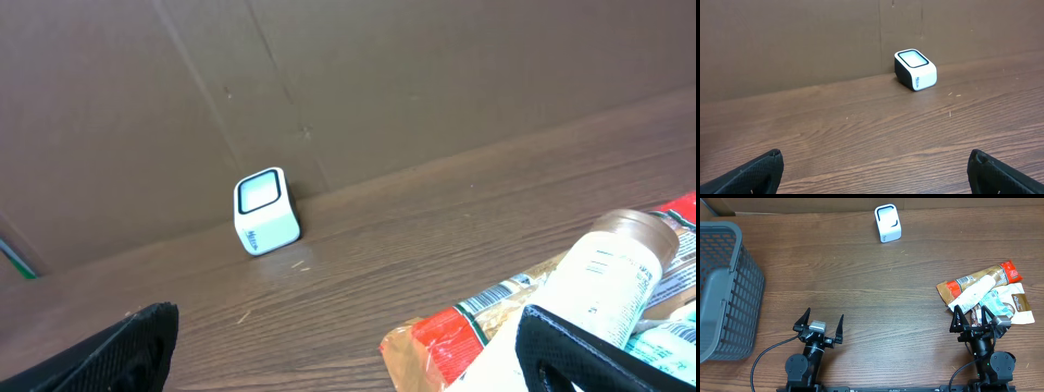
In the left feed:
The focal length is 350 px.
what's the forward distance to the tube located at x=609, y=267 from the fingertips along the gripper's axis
11.3 cm.
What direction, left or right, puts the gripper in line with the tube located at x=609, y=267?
Right.
